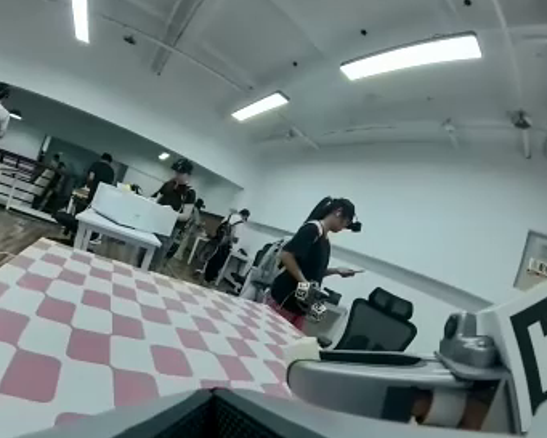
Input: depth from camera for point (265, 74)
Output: 3.53 m.
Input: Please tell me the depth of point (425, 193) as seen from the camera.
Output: 2.82 m.
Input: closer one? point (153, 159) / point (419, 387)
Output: Point (419, 387).
